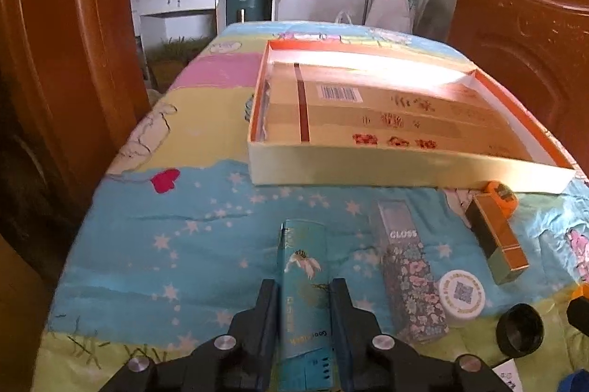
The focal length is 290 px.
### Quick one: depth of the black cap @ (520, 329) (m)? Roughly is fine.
Estimated at 0.12 m.

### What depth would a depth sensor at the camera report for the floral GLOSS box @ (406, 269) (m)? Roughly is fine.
Around 0.13 m.

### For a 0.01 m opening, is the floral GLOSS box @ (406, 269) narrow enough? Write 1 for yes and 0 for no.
0

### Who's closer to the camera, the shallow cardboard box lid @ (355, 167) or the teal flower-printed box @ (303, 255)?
The teal flower-printed box, by the look of it.

